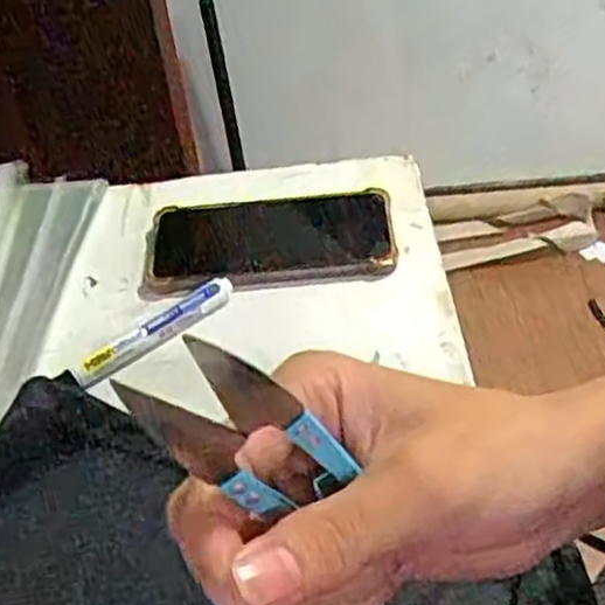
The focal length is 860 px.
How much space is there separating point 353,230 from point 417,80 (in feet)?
3.802

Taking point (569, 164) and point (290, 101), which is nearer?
point (290, 101)

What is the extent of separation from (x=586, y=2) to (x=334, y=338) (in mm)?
1436

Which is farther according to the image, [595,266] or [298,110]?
[595,266]

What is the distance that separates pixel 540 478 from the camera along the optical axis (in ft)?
0.737

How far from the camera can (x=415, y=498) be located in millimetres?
202

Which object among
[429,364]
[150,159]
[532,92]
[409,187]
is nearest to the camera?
[429,364]

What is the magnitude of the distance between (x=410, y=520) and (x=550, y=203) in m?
1.791

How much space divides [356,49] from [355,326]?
110.3 centimetres

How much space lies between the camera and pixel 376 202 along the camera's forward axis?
0.599 metres

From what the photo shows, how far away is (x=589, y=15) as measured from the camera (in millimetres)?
1736

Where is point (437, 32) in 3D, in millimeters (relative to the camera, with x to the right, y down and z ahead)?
(246, -492, 1586)

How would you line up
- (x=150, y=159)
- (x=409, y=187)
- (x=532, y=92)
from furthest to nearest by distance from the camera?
(x=532, y=92) → (x=150, y=159) → (x=409, y=187)

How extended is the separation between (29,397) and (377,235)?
247mm

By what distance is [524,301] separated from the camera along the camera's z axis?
1741mm

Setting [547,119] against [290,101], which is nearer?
[290,101]

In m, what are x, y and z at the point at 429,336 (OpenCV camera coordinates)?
(0.077, 0.021, 0.521)

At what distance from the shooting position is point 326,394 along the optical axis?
230mm

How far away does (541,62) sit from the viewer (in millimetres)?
1740

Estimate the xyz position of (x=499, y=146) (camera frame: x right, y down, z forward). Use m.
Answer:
(0.413, -0.326, 1.817)

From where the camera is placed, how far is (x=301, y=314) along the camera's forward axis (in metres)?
0.543

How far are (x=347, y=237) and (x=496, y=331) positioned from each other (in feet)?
3.874

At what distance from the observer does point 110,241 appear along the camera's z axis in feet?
1.999
